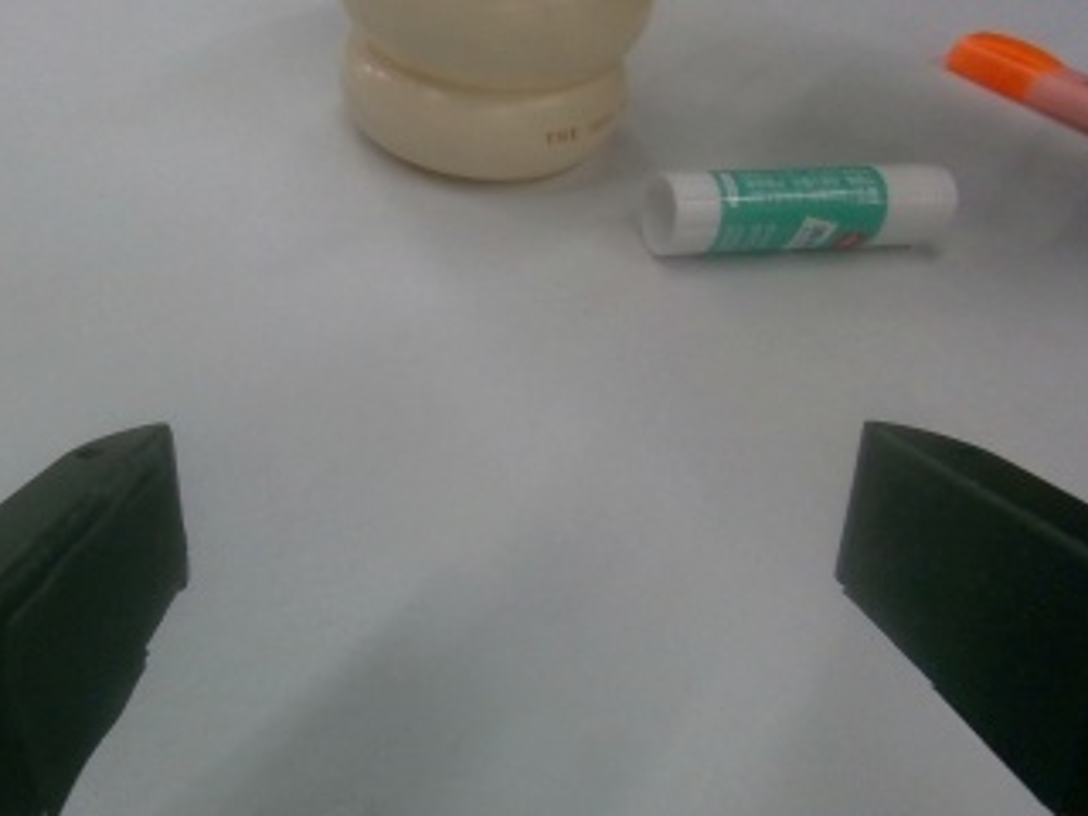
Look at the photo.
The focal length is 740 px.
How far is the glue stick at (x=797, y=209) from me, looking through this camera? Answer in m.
approximately 0.221 m

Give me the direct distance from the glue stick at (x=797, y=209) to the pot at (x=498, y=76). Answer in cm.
approximately 9.8 cm

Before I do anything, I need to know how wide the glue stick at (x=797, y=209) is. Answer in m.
approximately 0.025 m

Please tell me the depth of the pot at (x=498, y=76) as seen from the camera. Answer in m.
approximately 0.220 m

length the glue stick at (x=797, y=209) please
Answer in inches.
approximately 3.9 in

